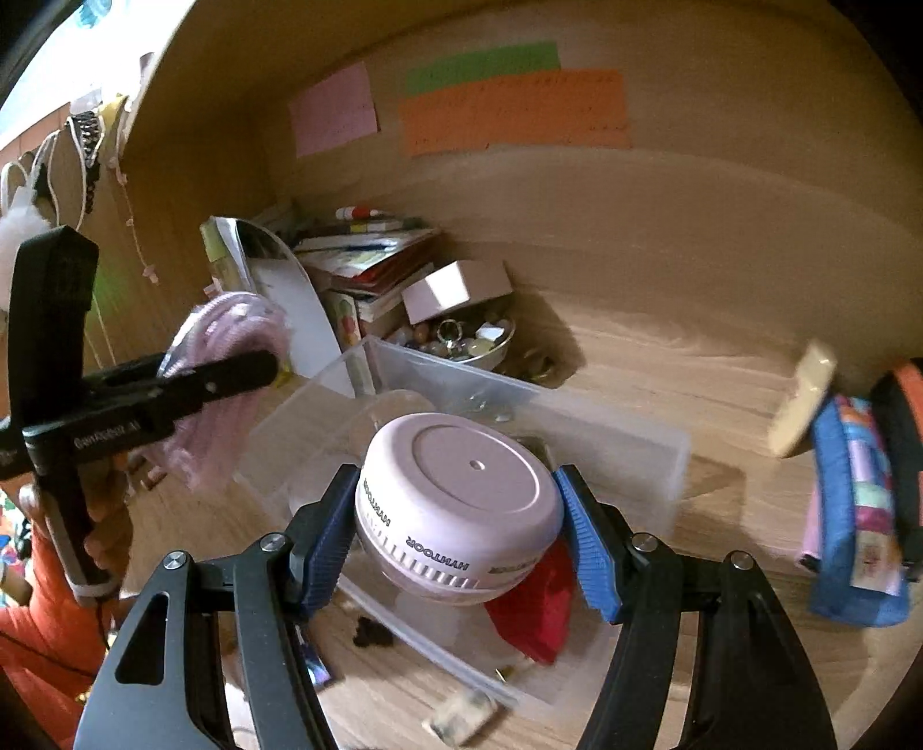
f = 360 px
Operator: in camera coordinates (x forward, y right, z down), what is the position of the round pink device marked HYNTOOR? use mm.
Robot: [87, 0, 28]
